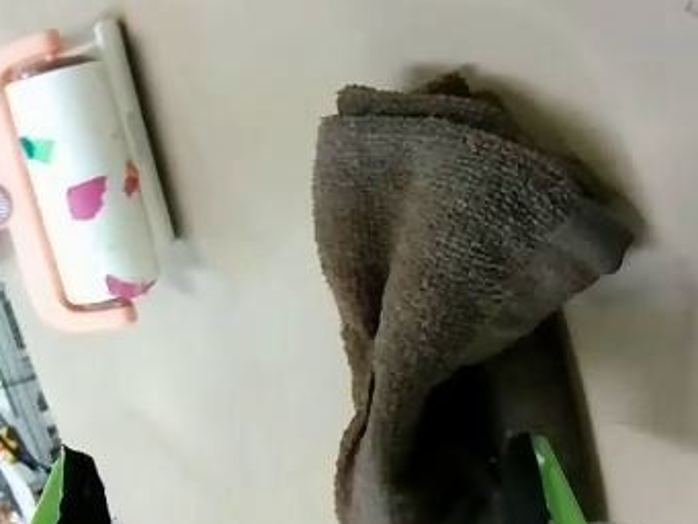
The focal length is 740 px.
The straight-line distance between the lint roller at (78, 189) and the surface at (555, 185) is 21.7 cm.
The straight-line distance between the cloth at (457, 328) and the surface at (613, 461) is 6.7 cm.
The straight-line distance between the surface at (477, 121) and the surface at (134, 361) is 35.5 cm.
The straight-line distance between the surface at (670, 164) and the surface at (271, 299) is 18.3 cm.
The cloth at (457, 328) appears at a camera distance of 15.7 cm.
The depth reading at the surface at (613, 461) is 18.4 cm.
